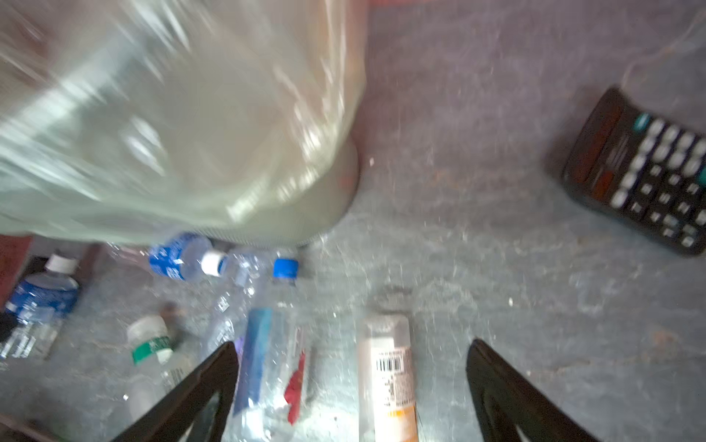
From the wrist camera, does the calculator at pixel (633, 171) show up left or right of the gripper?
right
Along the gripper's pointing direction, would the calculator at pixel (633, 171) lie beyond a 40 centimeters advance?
no
